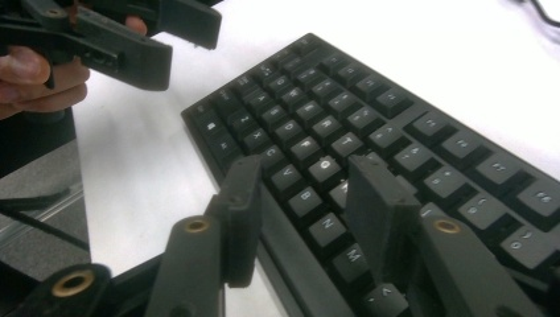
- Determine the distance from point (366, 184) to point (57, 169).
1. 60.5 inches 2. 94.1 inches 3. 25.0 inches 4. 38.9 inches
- 1
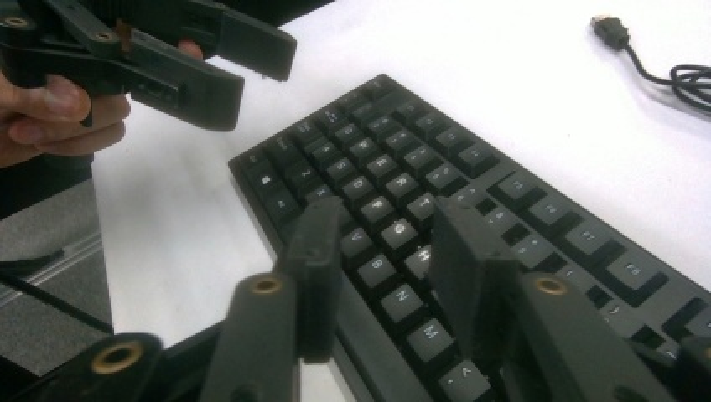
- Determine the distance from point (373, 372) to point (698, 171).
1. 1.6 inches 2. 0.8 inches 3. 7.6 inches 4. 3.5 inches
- 3
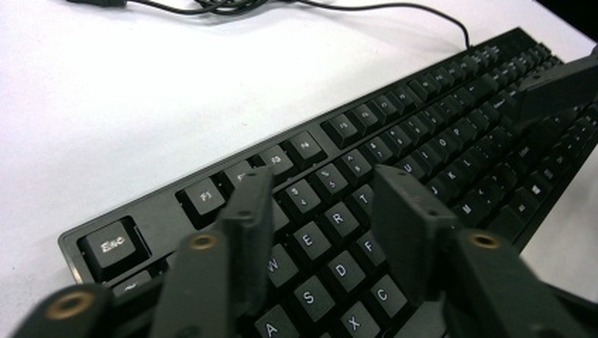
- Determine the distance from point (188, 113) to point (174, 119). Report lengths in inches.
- 0.3 inches
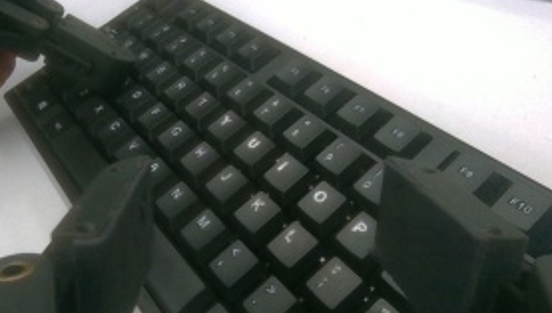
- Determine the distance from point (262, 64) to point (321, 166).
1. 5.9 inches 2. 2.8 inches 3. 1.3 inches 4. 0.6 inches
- 2
